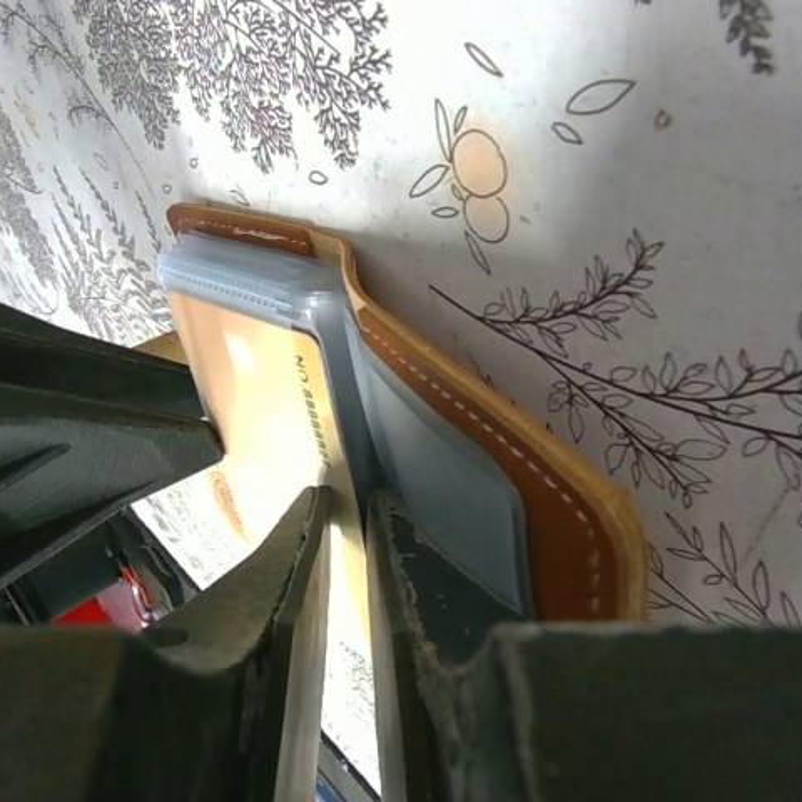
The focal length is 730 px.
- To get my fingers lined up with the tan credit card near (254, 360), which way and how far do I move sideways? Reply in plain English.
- The off-center distance of the tan credit card near (254, 360) from the gripper centerline is 0.019 meters left.
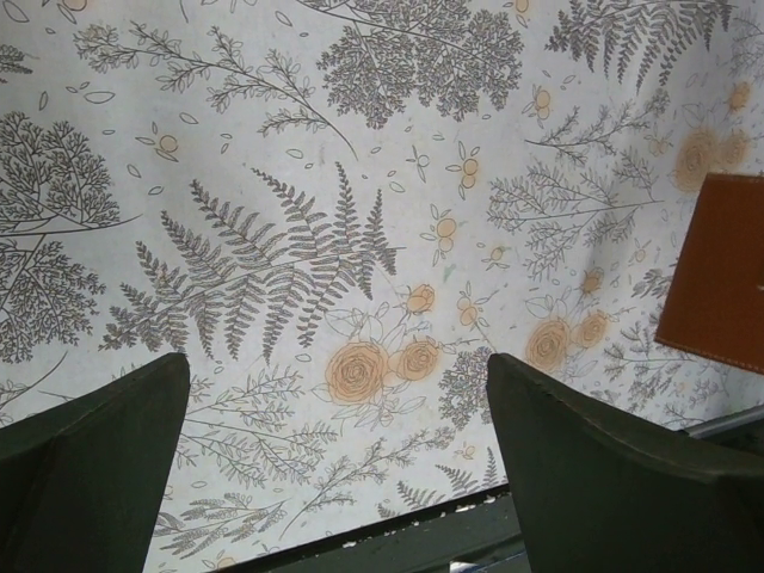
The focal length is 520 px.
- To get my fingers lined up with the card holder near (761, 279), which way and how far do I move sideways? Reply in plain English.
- The off-center distance of the card holder near (761, 279) from the gripper centerline is 0.218 meters right.
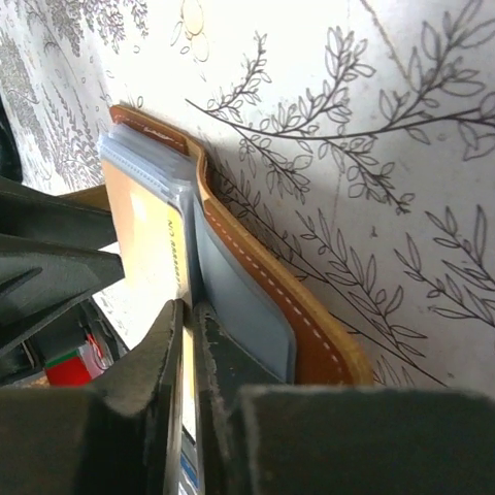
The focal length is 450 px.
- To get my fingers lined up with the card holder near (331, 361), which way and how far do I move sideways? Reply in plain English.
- The off-center distance of the card holder near (331, 361) from the gripper centerline is 0.031 meters right.
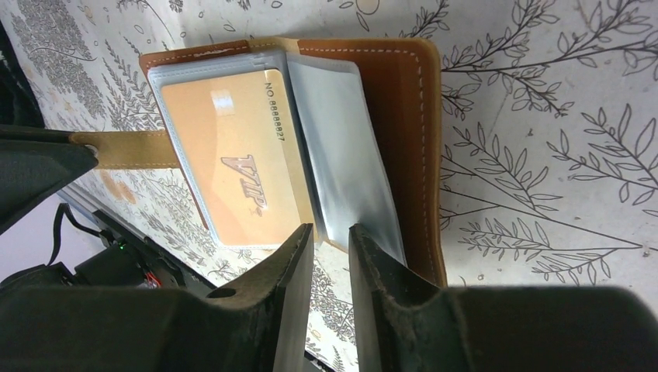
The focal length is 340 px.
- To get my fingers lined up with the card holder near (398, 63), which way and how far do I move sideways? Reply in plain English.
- The off-center distance of the card holder near (398, 63) from the gripper centerline is 0.020 meters right.
